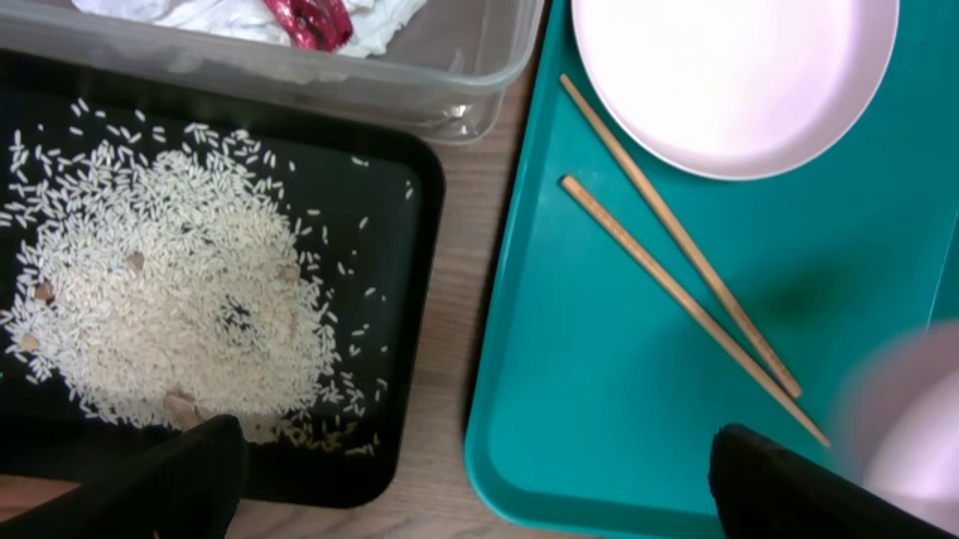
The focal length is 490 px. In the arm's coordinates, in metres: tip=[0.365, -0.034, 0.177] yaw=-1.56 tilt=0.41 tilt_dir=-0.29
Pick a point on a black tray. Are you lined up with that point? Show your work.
Black tray: at (57, 446)
Where the gripper would land: (436, 308)
Offset right in the image ≈ -0.196 m
Offset up in the image ≈ -0.071 m
Image right, in the arm's axes = (cos(yaw), sin(yaw)) = (cos(-1.56), sin(-1.56)) = (0.011, -1.000)
Image up, in the arm's axes = (-sin(yaw), cos(yaw)) = (1.000, 0.011)
Move = offset right · image right + offset up · image up = -0.196 · (0.011, -1.000) + (-0.071) · (1.000, 0.011) = (-0.073, 0.195) m
Goal = tip + move = (0.365, -0.034) + (-0.073, 0.195) = (0.292, 0.161) m
Length of the move = √((-0.073)² + 0.195²) = 0.208 m
Lined up (within 0.02 m)? 0.208 ≥ 0.02, so no
